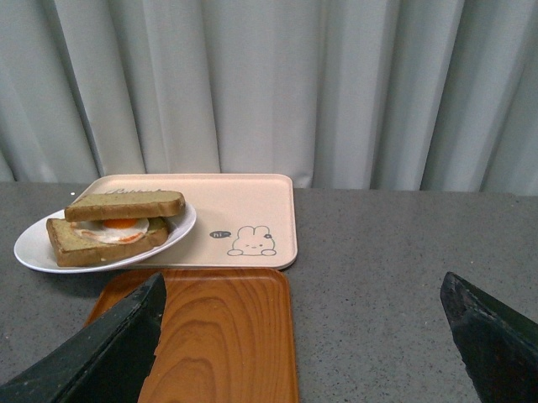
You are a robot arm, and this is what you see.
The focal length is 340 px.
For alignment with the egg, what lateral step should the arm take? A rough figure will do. left by 20 centimeters
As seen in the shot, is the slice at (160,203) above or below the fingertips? above
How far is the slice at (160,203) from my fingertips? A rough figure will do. 37 centimeters
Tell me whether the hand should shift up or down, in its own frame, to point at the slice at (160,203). down
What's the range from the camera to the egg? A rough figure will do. 43 centimeters
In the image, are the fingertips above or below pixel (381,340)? above
